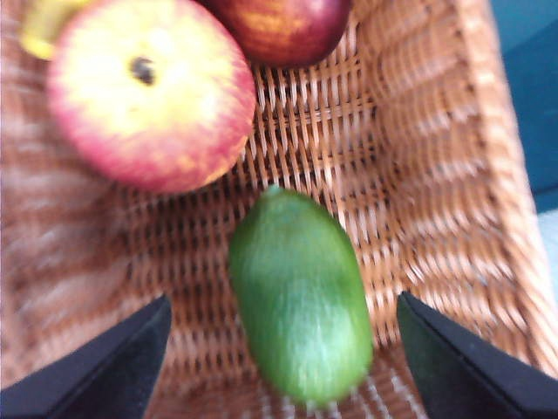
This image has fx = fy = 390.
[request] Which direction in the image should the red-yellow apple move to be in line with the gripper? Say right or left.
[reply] Right.
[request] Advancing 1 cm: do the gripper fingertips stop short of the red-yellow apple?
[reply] Yes.
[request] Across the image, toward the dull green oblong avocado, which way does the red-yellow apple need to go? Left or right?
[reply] Right.
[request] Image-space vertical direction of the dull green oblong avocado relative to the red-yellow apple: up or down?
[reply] Down.
